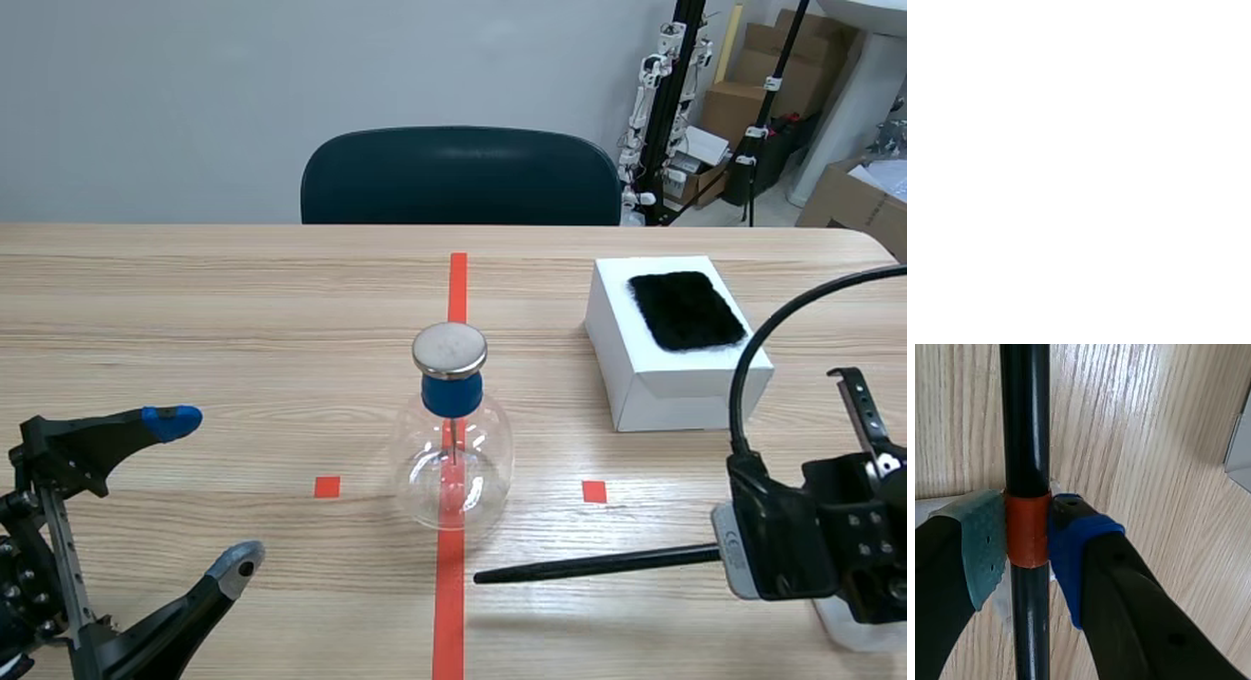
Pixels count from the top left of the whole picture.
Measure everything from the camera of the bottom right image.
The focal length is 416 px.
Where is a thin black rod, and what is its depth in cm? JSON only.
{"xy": [1025, 370], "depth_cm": 9.1}
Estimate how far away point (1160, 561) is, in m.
0.266
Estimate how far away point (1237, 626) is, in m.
0.365
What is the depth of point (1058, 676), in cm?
30.2
